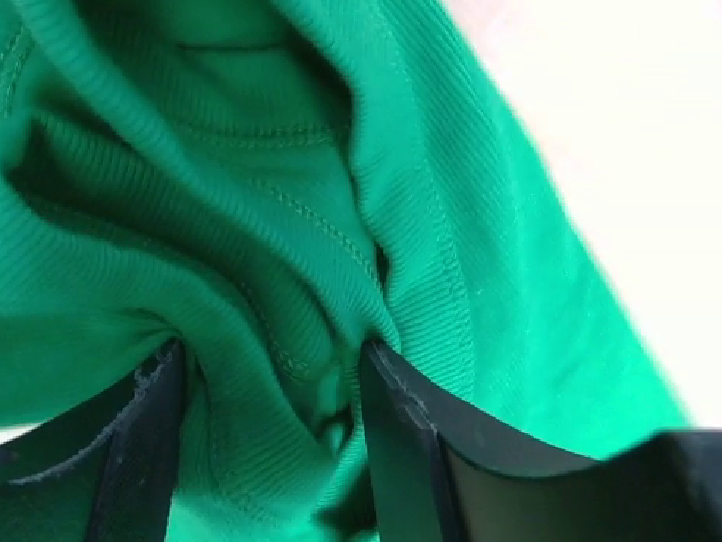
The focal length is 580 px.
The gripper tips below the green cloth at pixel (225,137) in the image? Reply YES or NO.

YES

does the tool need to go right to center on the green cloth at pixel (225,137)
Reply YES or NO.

NO

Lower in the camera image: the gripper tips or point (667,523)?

point (667,523)

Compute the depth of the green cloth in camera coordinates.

125 millimeters

